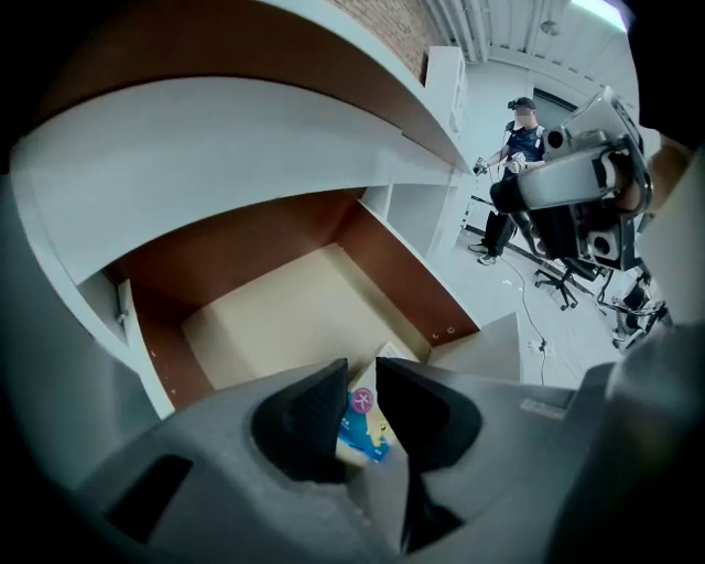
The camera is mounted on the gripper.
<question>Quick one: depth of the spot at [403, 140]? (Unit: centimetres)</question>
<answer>20.6 centimetres</answer>
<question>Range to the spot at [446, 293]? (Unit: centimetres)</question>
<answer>22.1 centimetres</answer>
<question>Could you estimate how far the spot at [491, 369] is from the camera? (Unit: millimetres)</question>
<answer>141 millimetres</answer>
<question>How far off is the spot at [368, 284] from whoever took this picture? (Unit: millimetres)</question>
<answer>294 millimetres</answer>
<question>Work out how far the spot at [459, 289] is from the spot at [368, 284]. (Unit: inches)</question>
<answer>45.7 inches</answer>
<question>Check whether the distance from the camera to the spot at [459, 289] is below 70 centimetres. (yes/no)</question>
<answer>no</answer>
